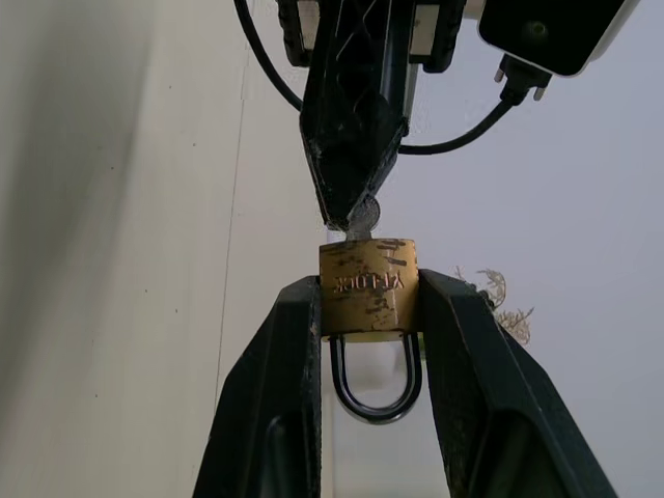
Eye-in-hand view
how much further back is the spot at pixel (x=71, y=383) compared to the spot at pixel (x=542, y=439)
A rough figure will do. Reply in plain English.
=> The difference in camera distance, the spot at pixel (x=71, y=383) minus the spot at pixel (x=542, y=439), is 5 inches.
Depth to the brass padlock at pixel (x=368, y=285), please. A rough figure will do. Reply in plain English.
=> The camera sees the brass padlock at pixel (x=368, y=285) at a depth of 4 inches.
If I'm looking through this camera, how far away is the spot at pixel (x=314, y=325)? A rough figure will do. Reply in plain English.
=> The z-distance from the camera to the spot at pixel (x=314, y=325) is 3 inches.
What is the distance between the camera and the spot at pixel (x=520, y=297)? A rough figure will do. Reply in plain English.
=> As far as I can tell, the spot at pixel (x=520, y=297) is 24 inches from the camera.
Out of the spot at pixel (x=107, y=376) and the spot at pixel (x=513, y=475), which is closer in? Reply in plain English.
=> Comparing the spot at pixel (x=107, y=376) and the spot at pixel (x=513, y=475), the smaller distance from the camera belongs to the spot at pixel (x=513, y=475).
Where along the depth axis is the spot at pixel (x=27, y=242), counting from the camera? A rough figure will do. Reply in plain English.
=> The camera sees the spot at pixel (x=27, y=242) at a depth of 6 inches.
